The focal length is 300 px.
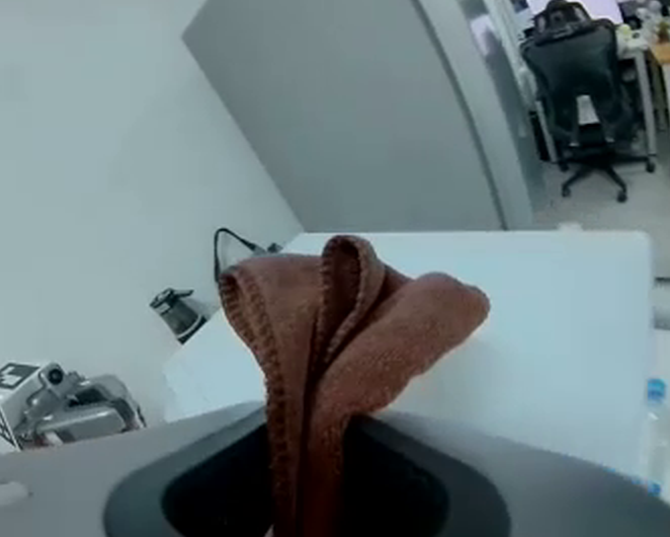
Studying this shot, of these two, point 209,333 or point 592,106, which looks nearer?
point 209,333

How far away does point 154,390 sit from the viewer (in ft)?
2.401

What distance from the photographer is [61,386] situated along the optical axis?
24.9 cm

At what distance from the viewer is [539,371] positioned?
0.513 feet

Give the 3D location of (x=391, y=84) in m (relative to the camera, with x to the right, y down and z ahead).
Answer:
(0.098, -0.308, 0.459)

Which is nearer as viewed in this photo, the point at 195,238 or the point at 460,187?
the point at 460,187

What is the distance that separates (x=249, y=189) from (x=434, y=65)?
0.602 metres

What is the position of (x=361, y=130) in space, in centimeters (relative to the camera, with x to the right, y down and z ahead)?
(5.2, -26.3, 54.9)

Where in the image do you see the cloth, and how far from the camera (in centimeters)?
(326, 347), 9.6 centimeters

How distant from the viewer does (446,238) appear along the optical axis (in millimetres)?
301

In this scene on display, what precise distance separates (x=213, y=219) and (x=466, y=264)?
711 mm

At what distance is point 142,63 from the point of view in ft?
2.037

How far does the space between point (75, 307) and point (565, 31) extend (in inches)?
88.71

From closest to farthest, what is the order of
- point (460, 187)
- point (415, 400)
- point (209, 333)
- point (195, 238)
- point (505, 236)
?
point (415, 400), point (505, 236), point (209, 333), point (460, 187), point (195, 238)

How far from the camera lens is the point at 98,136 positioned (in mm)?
590

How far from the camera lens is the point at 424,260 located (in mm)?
294

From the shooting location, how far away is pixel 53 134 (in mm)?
524

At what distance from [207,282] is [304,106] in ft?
1.717
